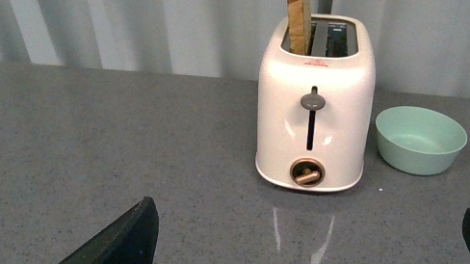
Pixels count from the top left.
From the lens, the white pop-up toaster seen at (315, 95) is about 36.6 cm away.
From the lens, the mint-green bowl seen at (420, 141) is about 56.7 cm away.
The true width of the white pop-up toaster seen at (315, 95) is 11.9 cm.
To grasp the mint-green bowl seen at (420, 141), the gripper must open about 11.5 cm.
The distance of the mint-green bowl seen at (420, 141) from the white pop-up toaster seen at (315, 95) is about 27.2 cm.
